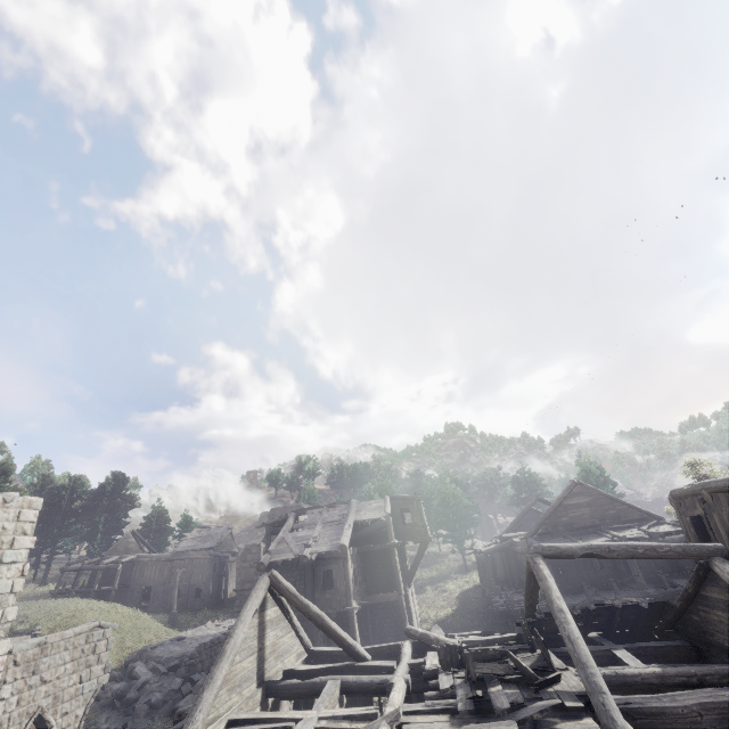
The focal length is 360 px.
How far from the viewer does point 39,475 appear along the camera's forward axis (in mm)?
63156

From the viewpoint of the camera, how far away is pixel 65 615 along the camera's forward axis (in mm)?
23609

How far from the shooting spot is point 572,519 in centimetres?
2383

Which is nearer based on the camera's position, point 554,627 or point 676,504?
point 554,627

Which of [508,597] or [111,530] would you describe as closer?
[508,597]

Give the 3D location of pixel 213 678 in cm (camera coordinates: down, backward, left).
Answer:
(817, -948, 393)

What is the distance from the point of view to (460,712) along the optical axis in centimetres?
839

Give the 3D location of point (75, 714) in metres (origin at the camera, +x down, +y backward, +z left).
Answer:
(13.65, -14.20, 11.25)

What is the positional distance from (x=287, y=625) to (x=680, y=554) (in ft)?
44.3

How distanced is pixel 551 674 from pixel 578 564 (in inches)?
638

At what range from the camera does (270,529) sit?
2706 cm

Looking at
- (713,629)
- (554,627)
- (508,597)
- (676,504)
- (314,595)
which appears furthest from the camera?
(508,597)

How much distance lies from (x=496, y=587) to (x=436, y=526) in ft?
56.3

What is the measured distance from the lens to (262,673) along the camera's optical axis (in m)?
11.9

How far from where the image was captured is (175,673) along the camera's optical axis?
69.3 ft

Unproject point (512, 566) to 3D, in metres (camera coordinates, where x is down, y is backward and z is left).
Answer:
(15.65, -28.22, -11.42)

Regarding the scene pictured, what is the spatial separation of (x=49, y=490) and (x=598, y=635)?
81805 mm

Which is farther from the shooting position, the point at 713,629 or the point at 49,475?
the point at 49,475

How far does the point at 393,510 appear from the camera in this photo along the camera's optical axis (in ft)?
85.2

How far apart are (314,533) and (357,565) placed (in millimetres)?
3271

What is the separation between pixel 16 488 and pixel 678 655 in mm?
54254

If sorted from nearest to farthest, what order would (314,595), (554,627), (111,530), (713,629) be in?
(713,629)
(554,627)
(314,595)
(111,530)

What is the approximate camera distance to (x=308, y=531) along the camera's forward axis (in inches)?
930
